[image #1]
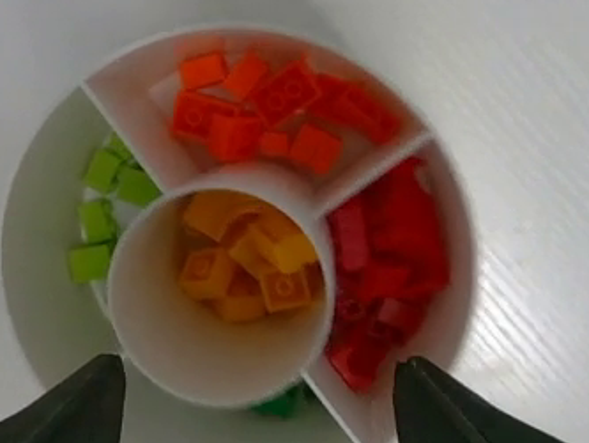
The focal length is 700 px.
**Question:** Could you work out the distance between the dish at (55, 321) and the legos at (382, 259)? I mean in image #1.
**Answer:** I'd say 11.8 centimetres.

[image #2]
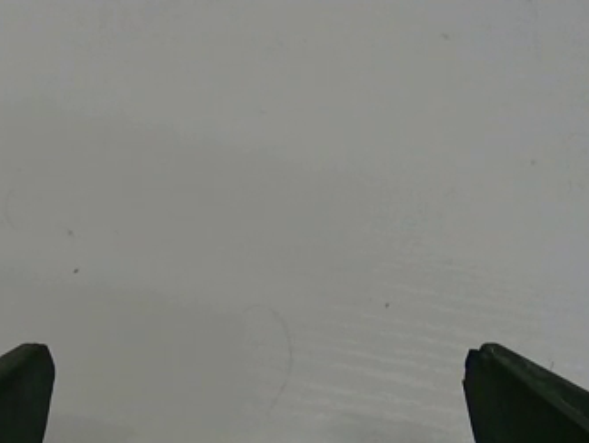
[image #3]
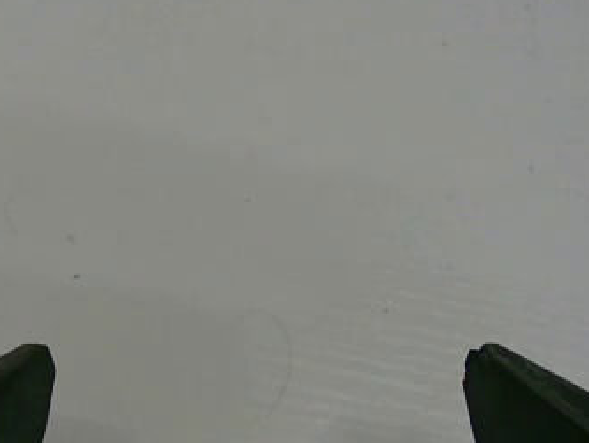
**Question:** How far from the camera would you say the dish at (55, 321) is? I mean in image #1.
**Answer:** About 24.0 centimetres from the camera.

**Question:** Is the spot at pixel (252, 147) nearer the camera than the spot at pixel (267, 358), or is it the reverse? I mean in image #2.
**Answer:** The spot at pixel (267, 358).

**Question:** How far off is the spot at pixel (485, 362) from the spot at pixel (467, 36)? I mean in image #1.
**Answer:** My estimate is 13.9 centimetres.

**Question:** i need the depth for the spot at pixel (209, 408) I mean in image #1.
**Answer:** 27.2 centimetres from the camera.

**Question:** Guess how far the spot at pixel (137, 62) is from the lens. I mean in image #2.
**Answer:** Around 26.8 centimetres.

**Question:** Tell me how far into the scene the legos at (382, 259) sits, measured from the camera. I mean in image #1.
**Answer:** Depth: 24.9 centimetres.

